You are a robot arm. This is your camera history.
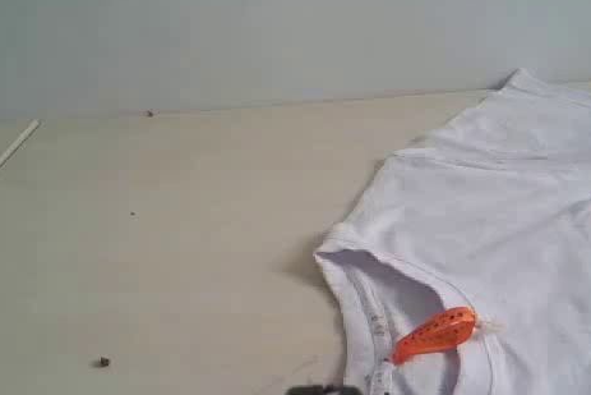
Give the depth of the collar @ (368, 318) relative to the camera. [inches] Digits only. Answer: 15.1
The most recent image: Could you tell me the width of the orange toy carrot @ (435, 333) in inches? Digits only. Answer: 0.7
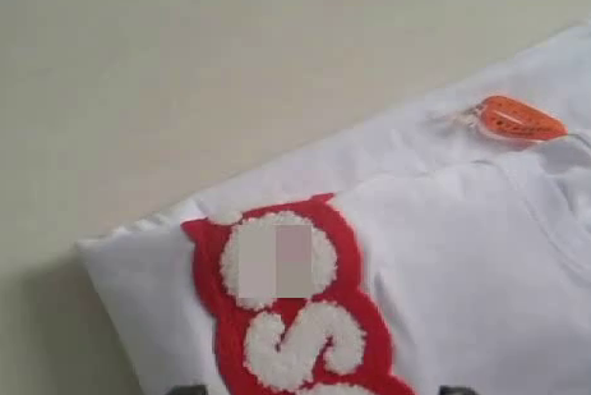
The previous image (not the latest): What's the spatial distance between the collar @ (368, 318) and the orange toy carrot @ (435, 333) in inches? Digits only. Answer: 2.1
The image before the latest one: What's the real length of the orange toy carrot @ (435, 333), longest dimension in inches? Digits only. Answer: 2.0
